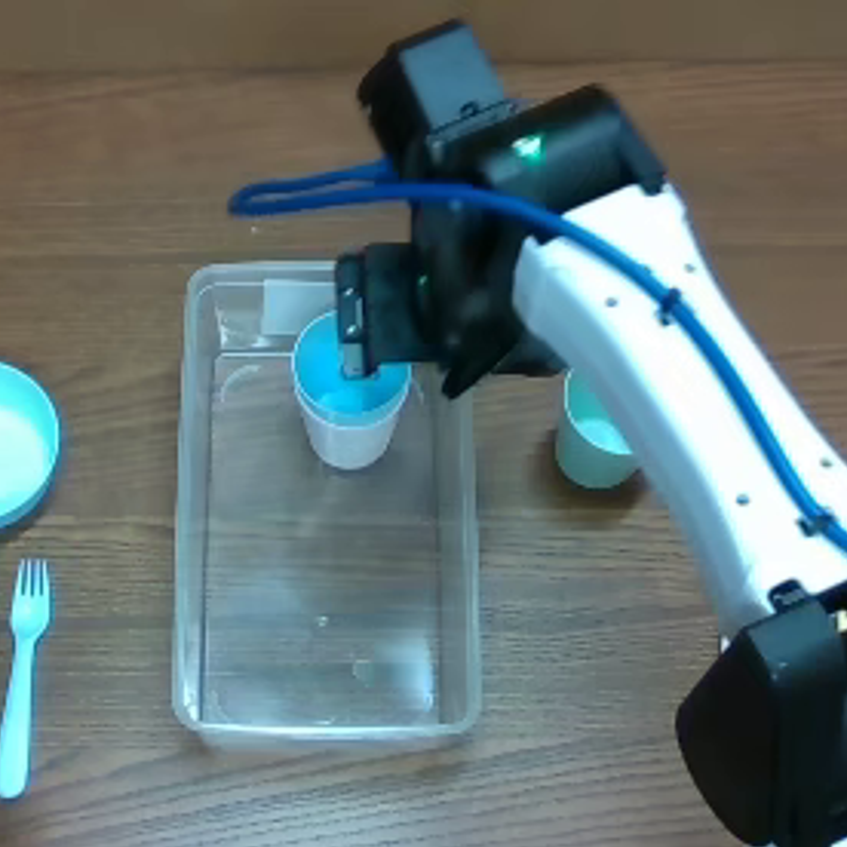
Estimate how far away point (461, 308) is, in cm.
67.8
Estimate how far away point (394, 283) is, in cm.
74.4
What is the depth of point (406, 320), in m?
0.742
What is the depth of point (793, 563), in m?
0.490
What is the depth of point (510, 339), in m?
0.745
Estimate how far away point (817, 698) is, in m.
0.483
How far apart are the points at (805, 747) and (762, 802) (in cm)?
3.7
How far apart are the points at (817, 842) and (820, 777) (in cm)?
3.9
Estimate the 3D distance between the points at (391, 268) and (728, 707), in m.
0.325
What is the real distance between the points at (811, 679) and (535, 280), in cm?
19.7
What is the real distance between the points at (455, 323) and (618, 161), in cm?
15.3
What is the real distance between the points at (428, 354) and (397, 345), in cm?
1.7
